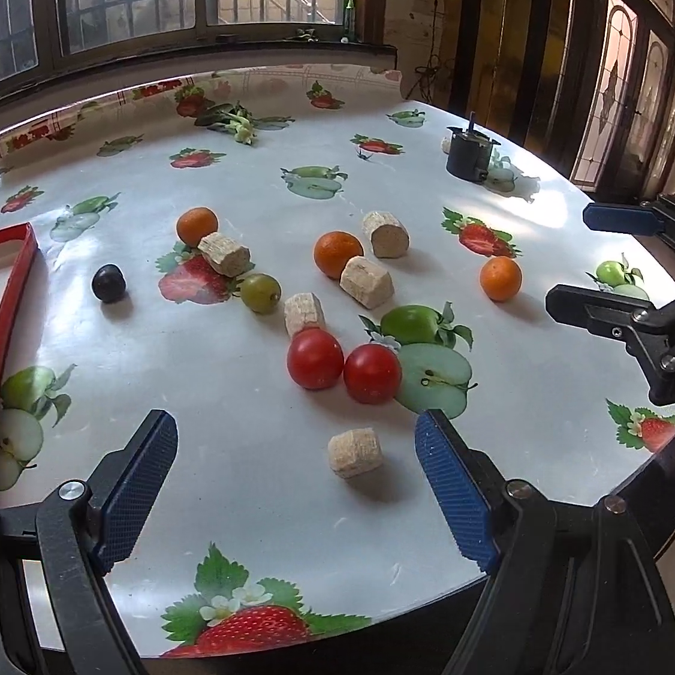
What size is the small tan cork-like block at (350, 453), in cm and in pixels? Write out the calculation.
Real size ≈ 2.5 cm
Edges: (328, 461), (379, 444)
Size in pixels = √((379 − 328)² + (461 − 444)²) = 54 px
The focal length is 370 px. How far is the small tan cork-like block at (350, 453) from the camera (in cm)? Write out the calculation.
Distance = focal length × real size ÷ size in pixels = 370 × 2.5 ÷ 54 = 17.1 cm
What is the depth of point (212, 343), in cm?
22.7
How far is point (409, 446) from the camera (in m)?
0.178
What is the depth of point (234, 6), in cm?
113.2
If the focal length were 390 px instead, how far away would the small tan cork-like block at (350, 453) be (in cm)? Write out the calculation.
Distance = focal length × real size ÷ size in pixels = 390 × 2.5 ÷ 54 = 18.1 cm
